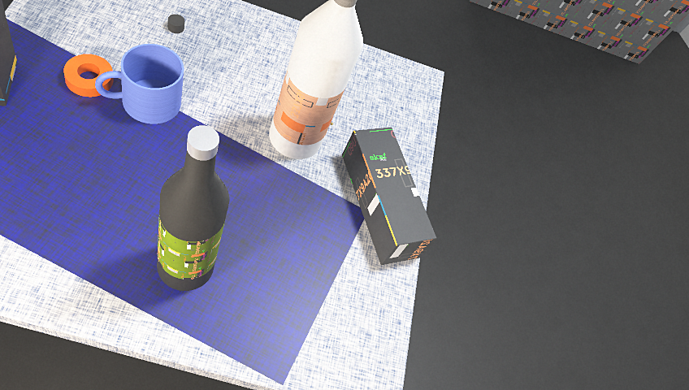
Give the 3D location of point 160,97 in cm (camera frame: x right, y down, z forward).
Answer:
(-26.8, -14.3, 89.0)

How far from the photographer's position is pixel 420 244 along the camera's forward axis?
2.925 feet

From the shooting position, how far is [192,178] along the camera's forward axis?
2.053 feet

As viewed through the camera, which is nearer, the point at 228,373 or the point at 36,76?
the point at 228,373

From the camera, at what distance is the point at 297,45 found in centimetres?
80.8

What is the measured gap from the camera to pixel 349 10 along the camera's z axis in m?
0.759

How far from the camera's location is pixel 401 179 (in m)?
0.929

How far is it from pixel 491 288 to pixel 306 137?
1075 mm

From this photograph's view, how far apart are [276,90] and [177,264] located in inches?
15.81

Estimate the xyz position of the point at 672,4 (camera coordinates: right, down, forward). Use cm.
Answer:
(125.2, -72.8, 233.3)

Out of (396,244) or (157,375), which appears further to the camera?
(157,375)

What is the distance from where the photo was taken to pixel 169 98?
0.904 meters

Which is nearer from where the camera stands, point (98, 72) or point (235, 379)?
point (235, 379)

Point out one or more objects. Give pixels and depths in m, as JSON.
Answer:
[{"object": "mug", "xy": [148, 73], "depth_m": 0.962}, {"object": "cap", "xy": [175, 23], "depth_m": 1.030}, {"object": "bottle", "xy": [192, 215], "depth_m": 0.657}]

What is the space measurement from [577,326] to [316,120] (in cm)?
129.2

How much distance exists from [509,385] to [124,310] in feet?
3.969

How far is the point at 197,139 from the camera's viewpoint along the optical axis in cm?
58.9

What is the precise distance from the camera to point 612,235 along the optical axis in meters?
2.055
